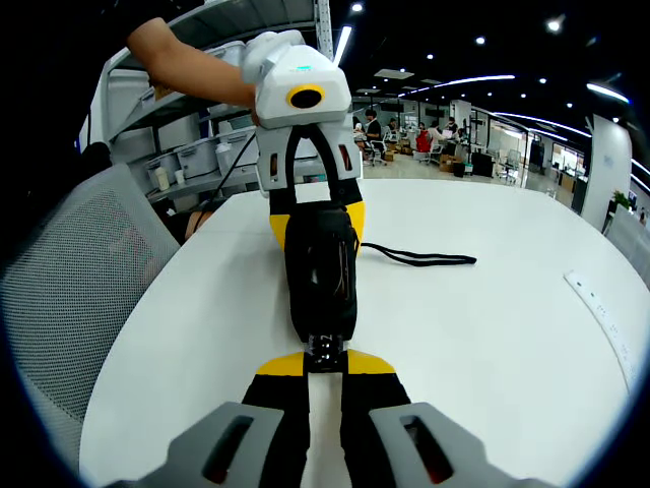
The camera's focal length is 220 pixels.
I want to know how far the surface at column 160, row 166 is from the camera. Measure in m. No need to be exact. 1.05 m
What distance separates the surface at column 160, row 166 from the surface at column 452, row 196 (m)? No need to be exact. 1.62 m
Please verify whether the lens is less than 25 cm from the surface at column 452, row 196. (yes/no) no
